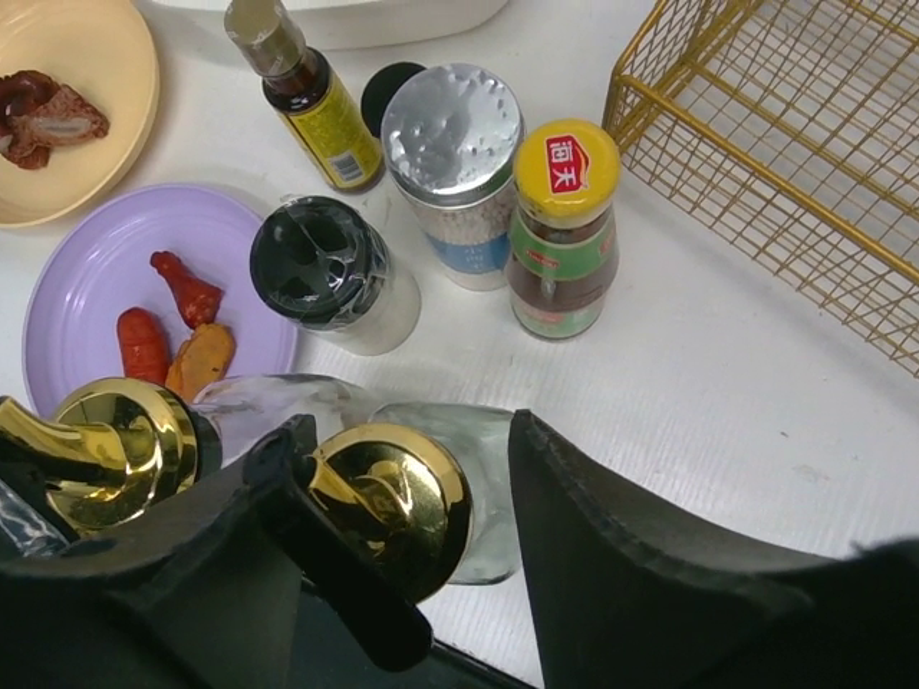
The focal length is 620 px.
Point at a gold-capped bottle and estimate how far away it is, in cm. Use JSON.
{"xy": [308, 96], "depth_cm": 31.0}
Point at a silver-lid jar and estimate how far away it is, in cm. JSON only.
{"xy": [453, 121], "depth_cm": 24.4}
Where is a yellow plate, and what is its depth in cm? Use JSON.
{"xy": [79, 39], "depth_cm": 47.5}
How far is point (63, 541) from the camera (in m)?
0.103
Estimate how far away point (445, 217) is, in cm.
26.4
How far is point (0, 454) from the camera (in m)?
0.100
